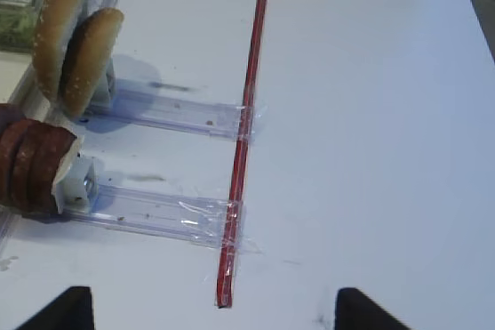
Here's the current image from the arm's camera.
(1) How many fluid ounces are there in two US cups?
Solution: 16 fluid ounces
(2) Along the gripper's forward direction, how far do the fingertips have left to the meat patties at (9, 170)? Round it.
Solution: around 0.17 m
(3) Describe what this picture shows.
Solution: A white surface holds a sesame bun and a row of reddish-brown round slices at the left, with clear plastic strips taped to a long red strip and dark gripper tips at the bottom edge.
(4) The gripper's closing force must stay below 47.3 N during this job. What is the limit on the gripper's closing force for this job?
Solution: The closing force must stay below 47.3 N.
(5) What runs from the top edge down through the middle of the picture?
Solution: It is a long, thin red strip.
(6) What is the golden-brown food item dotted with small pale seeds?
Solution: A sesame bun
